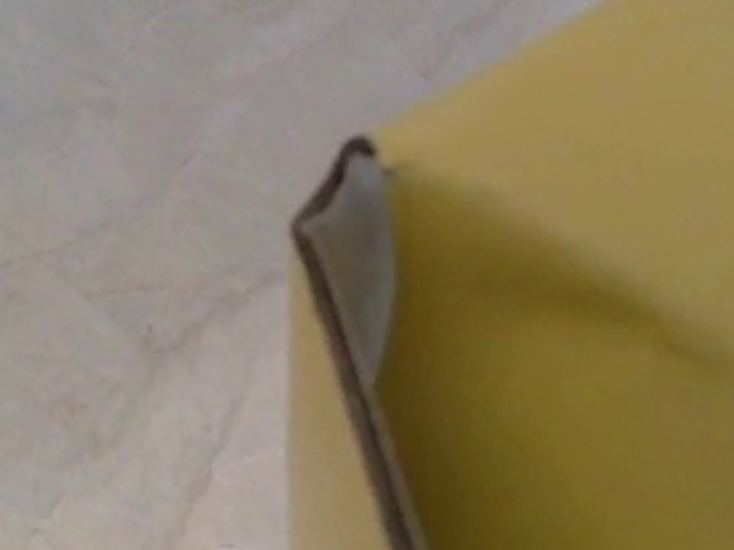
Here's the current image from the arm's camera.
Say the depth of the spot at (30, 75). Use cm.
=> approximately 30.3 centimetres
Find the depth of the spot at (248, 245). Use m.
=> approximately 0.337 metres
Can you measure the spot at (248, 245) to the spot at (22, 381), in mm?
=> approximately 85 millimetres
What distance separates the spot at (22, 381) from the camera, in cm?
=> approximately 28.8 centimetres
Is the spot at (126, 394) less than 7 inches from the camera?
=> no
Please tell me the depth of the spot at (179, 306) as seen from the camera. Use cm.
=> approximately 32.0 centimetres
